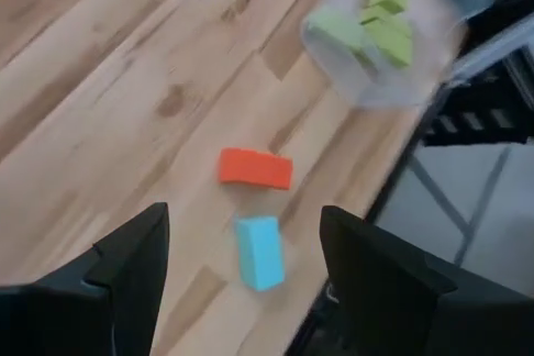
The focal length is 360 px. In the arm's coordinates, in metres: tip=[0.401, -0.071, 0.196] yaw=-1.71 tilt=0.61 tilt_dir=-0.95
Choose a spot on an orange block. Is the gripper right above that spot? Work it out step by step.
Orange block: pixel (248, 167)
Going straight down, the gripper lands at: (122, 198)
Gap right in the picture ≈ 0.103 m
Gap up in the picture ≈ 0.026 m
Picture right, in the arm's axes = (cos(yaw), sin(yaw)) = (cos(-1.71), sin(-1.71)) = (-0.139, -0.990)
Picture up, in the arm's axes = (-sin(yaw), cos(yaw)) = (0.990, -0.139)
Move = gap right * picture right + gap up * picture up = 0.103 * (-0.139, -0.990) + 0.026 * (0.990, -0.139) = (0.011, -0.106) m
New position = tip + move = (0.401, -0.071) + (0.011, -0.106) = (0.412, -0.177) m
Length of the move = sqrt(0.011^2 + (-0.106)^2) = 0.107 m
Lined up (within 0.02 m)? 0.107 >= 0.02, so no
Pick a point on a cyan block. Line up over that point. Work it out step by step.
Cyan block: pixel (258, 235)
Going straight down, the gripper lands at: (122, 198)
Gap right in the picture ≈ 0.114 m
Gap up in the picture ≈ -0.036 m
Picture right, in the arm's axes = (cos(yaw), sin(yaw)) = (cos(-1.71), sin(-1.71)) = (-0.139, -0.990)
Picture up, in the arm's axes = (-sin(yaw), cos(yaw)) = (0.990, -0.139)
Move = gap right * picture right + gap up * picture up = 0.114 * (-0.139, -0.990) + (-0.036) * (0.990, -0.139) = (-0.051, -0.108) m
New position = tip + move = (0.401, -0.071) + (-0.051, -0.108) = (0.350, -0.179) m
Length of the move = sqrt((-0.051)^2 + (-0.108)^2) = 0.119 m
Lined up before moving (within 0.02 m)? 0.119 >= 0.02, so no
